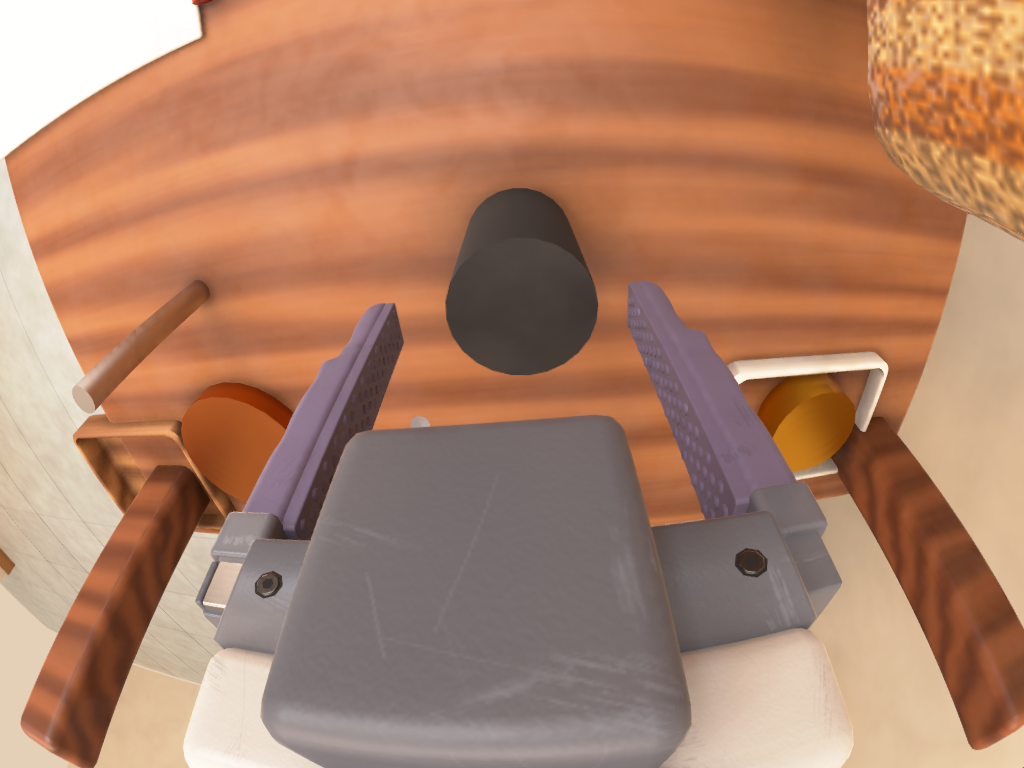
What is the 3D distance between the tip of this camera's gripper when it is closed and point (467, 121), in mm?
116

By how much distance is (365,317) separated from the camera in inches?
6.09

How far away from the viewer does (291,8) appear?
0.172 meters

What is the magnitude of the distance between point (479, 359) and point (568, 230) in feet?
0.223

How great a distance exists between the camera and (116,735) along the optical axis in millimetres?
2480

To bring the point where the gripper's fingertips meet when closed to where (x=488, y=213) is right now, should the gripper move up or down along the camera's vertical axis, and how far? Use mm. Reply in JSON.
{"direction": "up", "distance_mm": 49}

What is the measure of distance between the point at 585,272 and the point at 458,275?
0.045m

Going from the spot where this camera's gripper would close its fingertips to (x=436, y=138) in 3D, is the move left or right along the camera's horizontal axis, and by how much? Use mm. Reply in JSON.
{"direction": "left", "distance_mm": 38}

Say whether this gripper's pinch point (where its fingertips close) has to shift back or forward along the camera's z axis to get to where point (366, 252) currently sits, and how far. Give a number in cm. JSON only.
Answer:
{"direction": "forward", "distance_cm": 8.4}

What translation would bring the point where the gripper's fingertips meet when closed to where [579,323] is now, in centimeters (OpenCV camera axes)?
(2.5, 0.3, 0.9)

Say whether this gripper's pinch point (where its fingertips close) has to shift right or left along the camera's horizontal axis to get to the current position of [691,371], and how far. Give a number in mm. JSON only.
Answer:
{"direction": "right", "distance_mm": 43}

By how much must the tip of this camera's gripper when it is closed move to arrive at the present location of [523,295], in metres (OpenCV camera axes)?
(0.004, -0.006, 0.003)

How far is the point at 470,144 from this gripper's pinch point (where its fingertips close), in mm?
110

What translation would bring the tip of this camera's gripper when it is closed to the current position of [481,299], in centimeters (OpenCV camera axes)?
(-1.1, -0.5, 0.4)

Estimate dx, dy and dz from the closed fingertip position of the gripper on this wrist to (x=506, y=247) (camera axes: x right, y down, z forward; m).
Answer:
(-0.002, -0.021, -0.007)

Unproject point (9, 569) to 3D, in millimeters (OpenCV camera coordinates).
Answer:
(-4210, 1554, 2203)

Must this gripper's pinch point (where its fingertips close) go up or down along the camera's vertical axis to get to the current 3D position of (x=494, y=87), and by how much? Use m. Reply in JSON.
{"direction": "up", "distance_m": 0.118}

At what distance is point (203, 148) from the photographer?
21.0cm

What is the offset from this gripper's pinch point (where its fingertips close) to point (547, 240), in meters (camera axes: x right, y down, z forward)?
(0.012, -0.024, -0.007)

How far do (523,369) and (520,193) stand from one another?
0.304 ft
